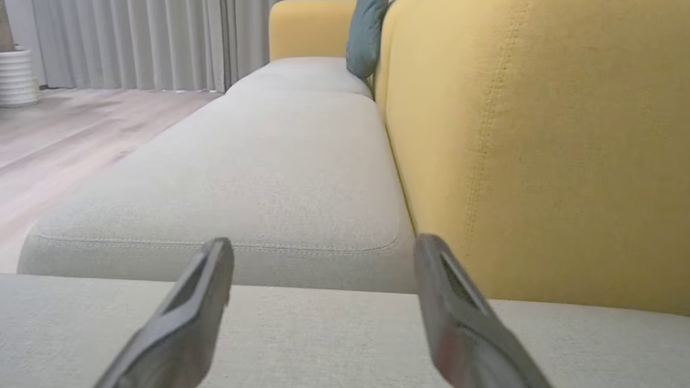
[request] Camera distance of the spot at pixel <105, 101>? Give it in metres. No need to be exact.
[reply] 3.20 metres
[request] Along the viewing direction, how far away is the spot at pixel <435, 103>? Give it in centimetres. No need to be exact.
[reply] 62 centimetres
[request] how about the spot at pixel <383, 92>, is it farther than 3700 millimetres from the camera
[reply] no
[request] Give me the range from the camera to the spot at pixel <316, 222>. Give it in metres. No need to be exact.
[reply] 0.60 metres
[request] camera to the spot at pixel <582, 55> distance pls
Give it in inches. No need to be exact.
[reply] 17 inches
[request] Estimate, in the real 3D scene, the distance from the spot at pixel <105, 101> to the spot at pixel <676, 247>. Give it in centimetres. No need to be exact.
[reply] 350 centimetres
